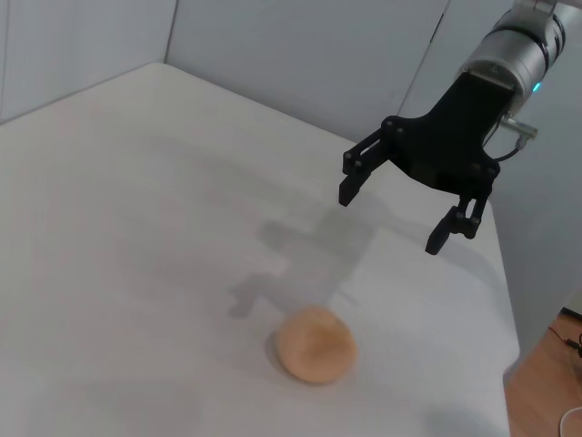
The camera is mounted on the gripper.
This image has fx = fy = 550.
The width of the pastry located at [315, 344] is 7 cm.
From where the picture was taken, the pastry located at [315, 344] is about 46 cm away.
